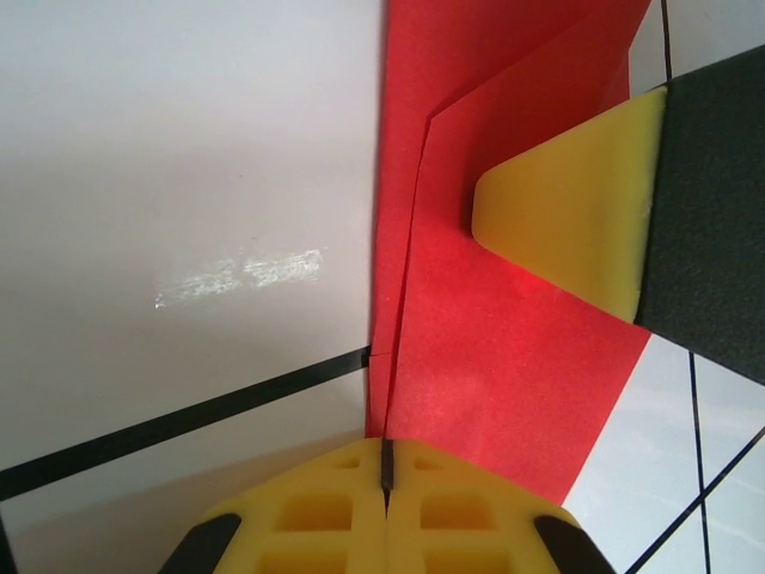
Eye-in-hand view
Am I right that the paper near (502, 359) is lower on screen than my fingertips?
no

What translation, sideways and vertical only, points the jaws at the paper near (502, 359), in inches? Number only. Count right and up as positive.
[+1.1, +0.2]

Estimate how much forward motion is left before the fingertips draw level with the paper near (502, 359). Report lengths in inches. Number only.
1.1

